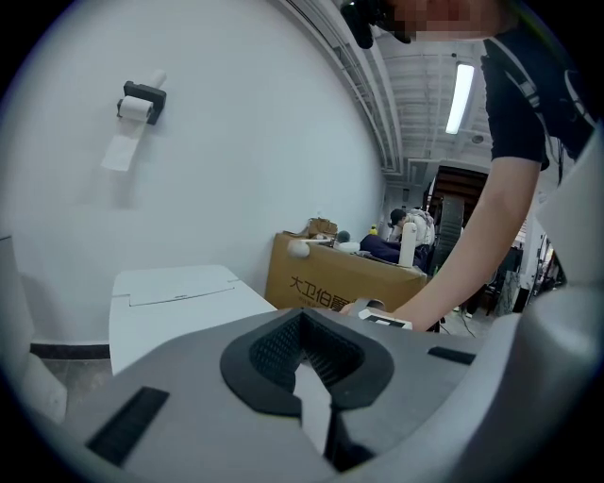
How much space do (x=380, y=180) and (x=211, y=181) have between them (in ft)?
11.65

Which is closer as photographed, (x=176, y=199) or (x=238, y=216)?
(x=176, y=199)

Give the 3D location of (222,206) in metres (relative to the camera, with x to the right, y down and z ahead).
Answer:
(-0.360, -0.152, 0.578)

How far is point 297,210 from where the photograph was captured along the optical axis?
981 mm

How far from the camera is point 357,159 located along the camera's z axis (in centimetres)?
166.1

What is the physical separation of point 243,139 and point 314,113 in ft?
2.31

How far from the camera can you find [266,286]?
88.0cm

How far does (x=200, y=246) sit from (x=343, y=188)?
141.6 centimetres

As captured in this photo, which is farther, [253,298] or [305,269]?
[305,269]

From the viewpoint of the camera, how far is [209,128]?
17.12 inches

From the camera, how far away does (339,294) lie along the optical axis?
575mm

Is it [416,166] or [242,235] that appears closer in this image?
[242,235]

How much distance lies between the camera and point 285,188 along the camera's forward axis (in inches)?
33.37

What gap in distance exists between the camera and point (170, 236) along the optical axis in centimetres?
43.2

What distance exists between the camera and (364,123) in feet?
5.59

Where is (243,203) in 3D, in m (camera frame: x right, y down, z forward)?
(-0.292, -0.180, 0.654)

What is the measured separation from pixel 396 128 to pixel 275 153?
92.15 inches

